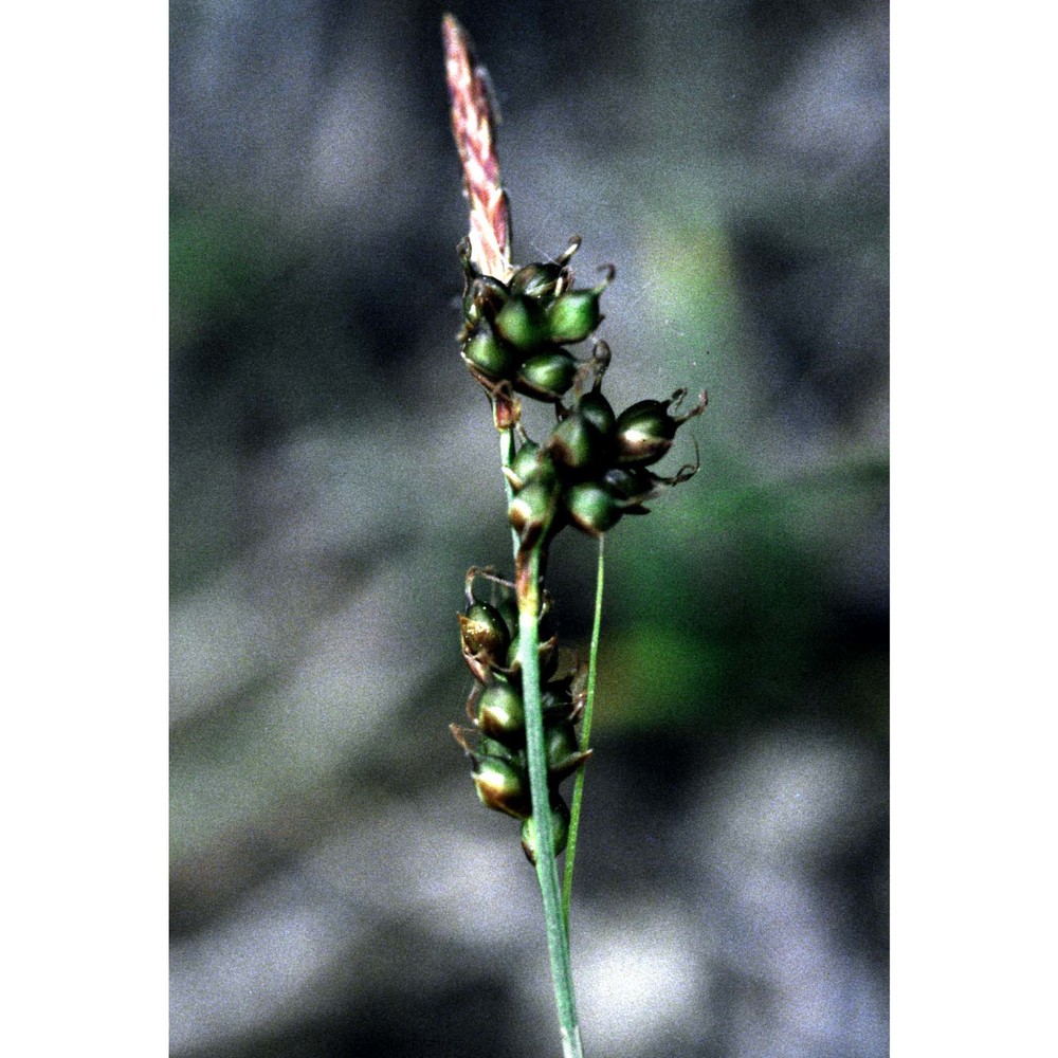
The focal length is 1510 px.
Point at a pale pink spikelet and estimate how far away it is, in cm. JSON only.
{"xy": [476, 154], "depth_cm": 8.2}
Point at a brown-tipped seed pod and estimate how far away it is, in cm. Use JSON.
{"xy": [651, 429], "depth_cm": 8.3}
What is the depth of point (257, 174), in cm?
10.2
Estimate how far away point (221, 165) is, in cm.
10.2
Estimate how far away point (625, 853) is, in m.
0.10
